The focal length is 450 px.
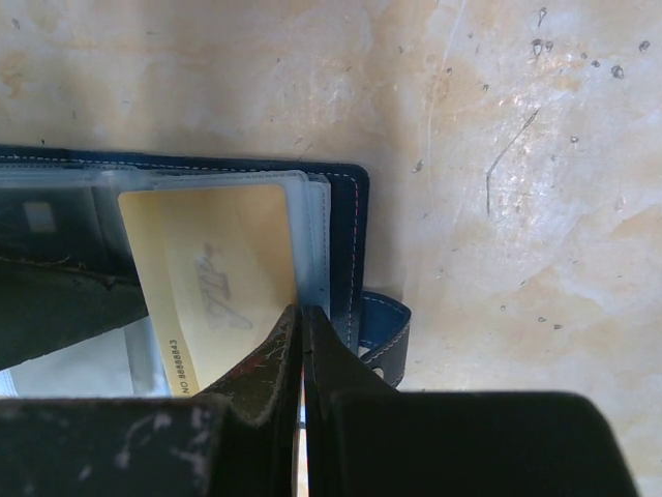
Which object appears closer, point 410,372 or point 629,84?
point 629,84

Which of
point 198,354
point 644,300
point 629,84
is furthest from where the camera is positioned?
point 198,354

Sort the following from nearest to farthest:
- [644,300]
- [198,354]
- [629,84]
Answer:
[629,84] < [644,300] < [198,354]

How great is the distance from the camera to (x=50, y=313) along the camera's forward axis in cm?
14.1

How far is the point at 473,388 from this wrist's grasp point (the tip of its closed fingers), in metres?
0.066

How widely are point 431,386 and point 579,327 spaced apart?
52 millimetres

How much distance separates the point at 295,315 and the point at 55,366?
0.347ft

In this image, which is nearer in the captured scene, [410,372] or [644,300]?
[644,300]

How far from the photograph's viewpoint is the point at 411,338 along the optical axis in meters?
0.155

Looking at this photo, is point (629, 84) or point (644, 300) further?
point (644, 300)

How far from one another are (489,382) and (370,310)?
0.050 meters

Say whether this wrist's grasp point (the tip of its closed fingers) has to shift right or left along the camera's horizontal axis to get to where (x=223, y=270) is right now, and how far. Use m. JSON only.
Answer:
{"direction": "left", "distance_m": 0.026}

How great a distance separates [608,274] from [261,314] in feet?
0.355

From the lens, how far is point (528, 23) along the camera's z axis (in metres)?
0.114

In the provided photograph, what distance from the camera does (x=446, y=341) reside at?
0.502ft

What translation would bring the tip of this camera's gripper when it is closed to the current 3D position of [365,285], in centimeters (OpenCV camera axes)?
(2.0, -0.9, 0.1)

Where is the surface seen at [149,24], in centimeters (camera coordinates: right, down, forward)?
(-5.3, -6.6, 12.9)

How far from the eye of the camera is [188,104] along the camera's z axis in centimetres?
13.6

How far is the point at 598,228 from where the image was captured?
131 mm

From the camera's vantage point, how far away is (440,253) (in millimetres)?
141

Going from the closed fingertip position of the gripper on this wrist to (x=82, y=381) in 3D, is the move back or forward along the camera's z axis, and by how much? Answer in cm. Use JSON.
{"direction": "forward", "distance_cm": 2.2}

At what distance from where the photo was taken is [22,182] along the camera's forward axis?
0.464 ft

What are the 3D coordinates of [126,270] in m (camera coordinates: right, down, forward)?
(-0.071, 0.008, 0.153)

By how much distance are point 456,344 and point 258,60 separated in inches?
4.34

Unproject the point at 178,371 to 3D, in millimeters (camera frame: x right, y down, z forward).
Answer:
(-56, 45, 161)

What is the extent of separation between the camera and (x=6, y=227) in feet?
0.481

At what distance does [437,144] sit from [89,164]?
0.364 feet
